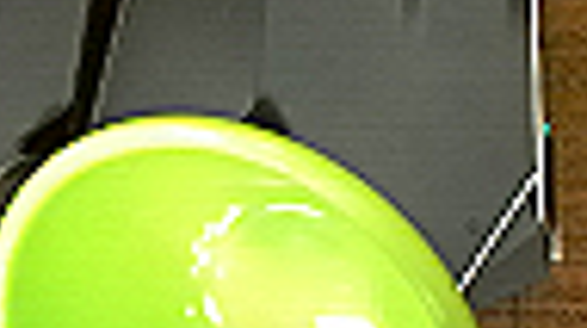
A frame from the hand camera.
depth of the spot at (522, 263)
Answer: 41 centimetres
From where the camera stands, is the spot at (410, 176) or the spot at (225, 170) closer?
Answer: the spot at (225, 170)
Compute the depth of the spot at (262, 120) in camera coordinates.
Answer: 48 centimetres
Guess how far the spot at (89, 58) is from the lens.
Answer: 58 centimetres
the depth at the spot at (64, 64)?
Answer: 58 centimetres
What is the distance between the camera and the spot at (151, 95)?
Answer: 57 centimetres
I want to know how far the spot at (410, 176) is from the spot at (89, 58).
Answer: 35 centimetres
